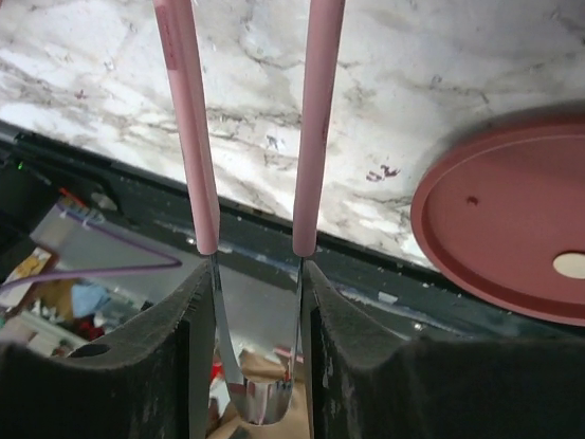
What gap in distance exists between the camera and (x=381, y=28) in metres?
0.162

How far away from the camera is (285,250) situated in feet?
1.244

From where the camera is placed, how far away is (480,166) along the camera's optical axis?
7.65 inches

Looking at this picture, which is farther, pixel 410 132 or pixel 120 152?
pixel 120 152

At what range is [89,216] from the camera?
524 mm

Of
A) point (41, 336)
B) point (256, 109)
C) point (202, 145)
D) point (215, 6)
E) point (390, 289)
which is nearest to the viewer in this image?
point (202, 145)

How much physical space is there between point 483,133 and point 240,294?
1.374 ft

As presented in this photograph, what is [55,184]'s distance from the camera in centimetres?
43.8

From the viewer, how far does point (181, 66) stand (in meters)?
0.088

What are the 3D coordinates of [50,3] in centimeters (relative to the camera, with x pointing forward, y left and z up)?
(22.0, 13.4, 11.9)

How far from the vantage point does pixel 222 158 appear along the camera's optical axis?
288 mm

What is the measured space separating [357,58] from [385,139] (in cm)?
4.8

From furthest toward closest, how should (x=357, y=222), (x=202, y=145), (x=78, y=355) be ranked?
(x=357, y=222)
(x=202, y=145)
(x=78, y=355)

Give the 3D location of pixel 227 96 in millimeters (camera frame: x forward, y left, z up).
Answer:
(231, 36, 69)

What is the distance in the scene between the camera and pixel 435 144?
203 millimetres

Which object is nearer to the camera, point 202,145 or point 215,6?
point 202,145

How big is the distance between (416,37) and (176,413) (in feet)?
0.499

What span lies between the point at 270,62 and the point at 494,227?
146 mm

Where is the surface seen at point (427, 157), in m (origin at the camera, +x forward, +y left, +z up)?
(0.212, -0.069, 0.032)

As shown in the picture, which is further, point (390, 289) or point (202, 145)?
point (390, 289)

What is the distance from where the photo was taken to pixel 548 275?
236 mm

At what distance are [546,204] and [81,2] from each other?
0.837 ft
